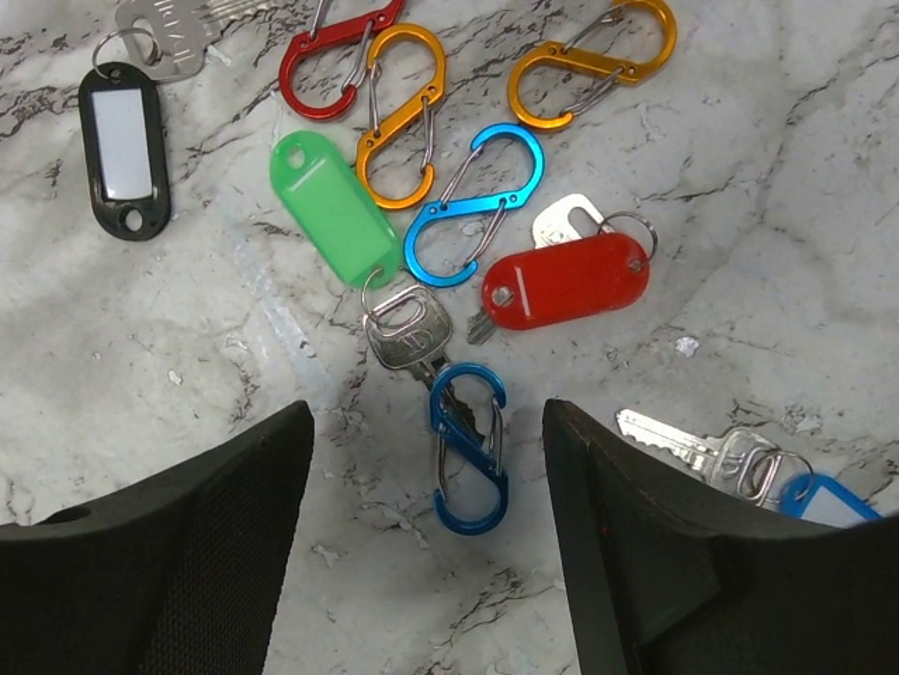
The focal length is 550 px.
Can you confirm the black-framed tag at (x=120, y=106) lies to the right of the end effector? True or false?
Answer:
False.
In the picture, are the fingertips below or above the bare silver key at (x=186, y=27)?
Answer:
The fingertips appear below the bare silver key at (x=186, y=27) in the picture.
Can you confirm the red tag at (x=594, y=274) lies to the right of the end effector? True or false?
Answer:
True.
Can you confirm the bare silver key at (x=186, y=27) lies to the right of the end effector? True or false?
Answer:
False.
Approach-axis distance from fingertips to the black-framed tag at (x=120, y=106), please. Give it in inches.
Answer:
About 2.7in, forward only.
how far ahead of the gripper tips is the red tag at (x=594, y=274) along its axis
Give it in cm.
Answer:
It's 3.3cm.
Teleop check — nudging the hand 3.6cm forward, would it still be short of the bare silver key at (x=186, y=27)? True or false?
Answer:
True.
